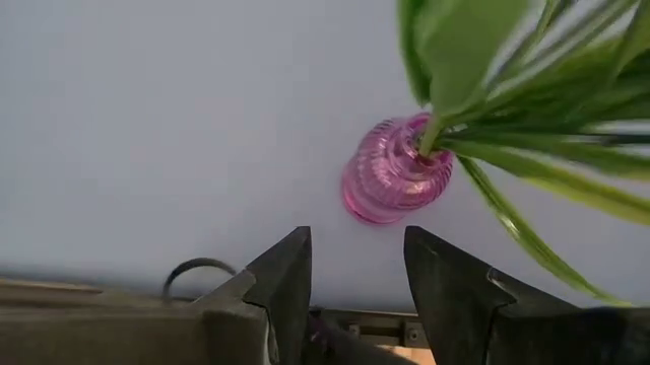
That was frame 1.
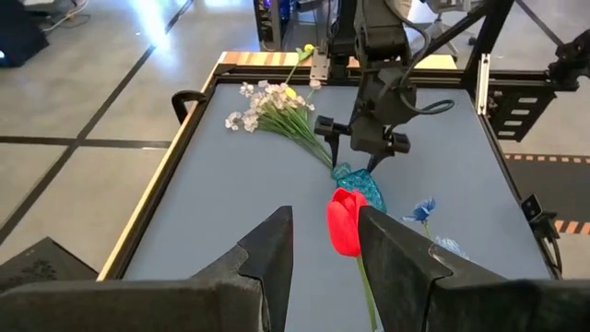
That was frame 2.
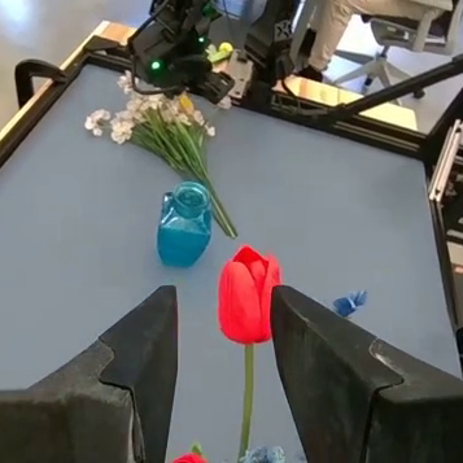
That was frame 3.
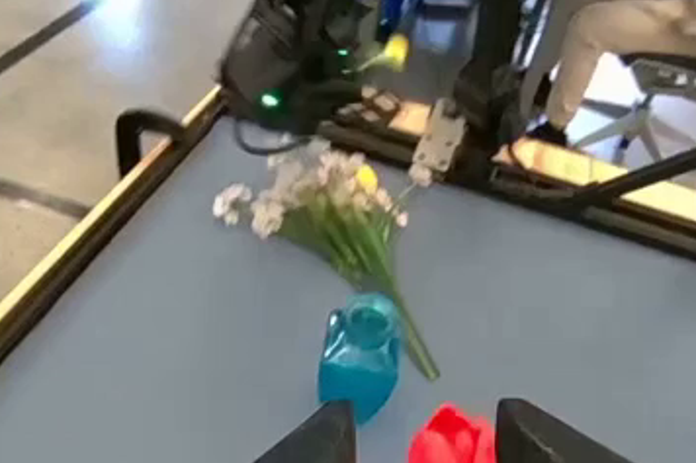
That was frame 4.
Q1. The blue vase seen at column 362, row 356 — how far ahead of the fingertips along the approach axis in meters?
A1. 0.393

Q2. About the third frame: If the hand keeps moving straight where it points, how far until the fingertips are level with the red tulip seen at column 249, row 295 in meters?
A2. 0.080

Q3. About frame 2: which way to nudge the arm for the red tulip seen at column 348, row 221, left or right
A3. right

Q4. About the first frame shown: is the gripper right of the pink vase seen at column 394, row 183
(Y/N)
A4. N

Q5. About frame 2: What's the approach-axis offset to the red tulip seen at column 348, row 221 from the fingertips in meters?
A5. 0.080

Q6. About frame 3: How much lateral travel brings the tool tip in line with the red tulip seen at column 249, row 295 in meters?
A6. 0.020 right

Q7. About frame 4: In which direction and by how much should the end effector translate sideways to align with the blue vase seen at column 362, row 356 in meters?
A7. 0.016 left

